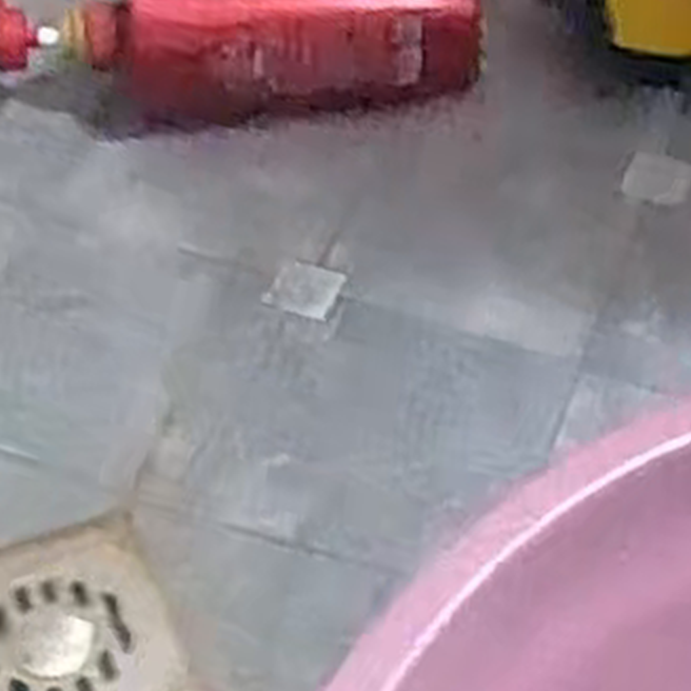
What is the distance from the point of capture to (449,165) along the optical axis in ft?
2.731

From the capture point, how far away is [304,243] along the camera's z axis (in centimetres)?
79.3

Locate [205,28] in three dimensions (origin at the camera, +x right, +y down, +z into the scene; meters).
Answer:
(-0.073, -0.166, 0.826)

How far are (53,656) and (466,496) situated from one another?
191mm

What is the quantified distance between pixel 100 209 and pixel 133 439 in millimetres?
153

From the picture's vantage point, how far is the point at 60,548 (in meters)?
0.693

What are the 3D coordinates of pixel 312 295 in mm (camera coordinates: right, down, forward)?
(-16, -24, 773)

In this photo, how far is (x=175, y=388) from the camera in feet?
2.427

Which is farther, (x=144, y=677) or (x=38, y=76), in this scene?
(x=38, y=76)

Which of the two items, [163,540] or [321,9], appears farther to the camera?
[321,9]

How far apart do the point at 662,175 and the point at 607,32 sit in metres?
0.100

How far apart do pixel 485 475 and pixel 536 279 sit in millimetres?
133

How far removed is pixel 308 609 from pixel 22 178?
311 millimetres

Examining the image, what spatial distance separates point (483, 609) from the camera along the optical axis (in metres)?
0.505

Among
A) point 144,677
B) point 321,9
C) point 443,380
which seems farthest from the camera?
point 321,9

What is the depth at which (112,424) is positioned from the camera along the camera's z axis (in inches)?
28.64

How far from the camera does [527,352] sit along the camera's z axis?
0.755m

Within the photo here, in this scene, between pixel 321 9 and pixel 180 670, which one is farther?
pixel 321 9

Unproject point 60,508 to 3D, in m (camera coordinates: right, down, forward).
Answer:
(-0.128, 0.074, 0.705)

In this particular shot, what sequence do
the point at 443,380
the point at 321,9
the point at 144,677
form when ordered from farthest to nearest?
1. the point at 321,9
2. the point at 443,380
3. the point at 144,677

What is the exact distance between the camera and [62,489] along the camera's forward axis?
27.95 inches

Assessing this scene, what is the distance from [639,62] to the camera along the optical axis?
2.854 feet

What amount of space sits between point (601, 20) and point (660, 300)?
195 millimetres
